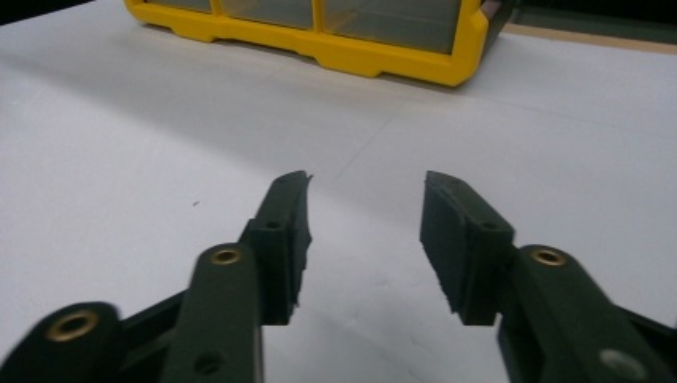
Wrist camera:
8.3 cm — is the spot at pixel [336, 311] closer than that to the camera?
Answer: No.
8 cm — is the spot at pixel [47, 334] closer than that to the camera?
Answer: Yes.
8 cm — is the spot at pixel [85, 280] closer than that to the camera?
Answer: No.
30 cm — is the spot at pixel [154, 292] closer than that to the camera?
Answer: Yes.
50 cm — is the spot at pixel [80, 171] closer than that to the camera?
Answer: Yes.
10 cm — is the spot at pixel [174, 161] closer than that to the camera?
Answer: No.
